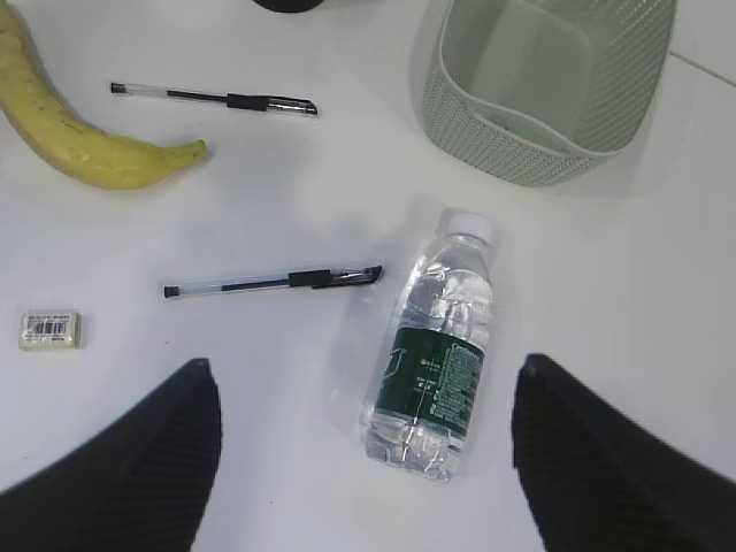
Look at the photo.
**Question:** How much depth separates the spot at [564, 411] from the spot at [564, 91] (inches)? A rough figure will do.
**Answer:** Roughly 16 in farther from the camera.

**Question:** how far is it the spot at [171, 351] to the spot at [79, 432]
Use inches. A rough figure will do.
**Answer:** Approximately 3 in.

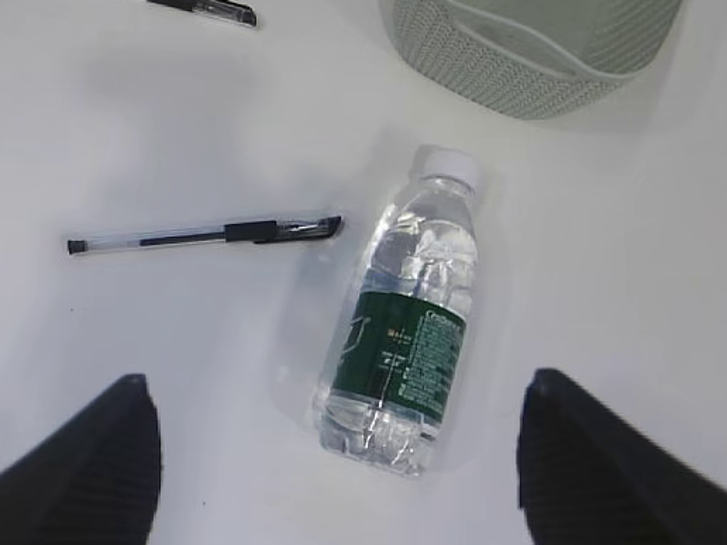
**Question:** How much depth separates the spot at [589, 516] from the spot at [393, 257] (inches)? A rough figure will do.
**Answer:** Roughly 11 in farther from the camera.

**Question:** how far is it the spot at [641, 111] to the spot at [317, 218]
Use inches. A rough figure will do.
**Answer:** Approximately 10 in.

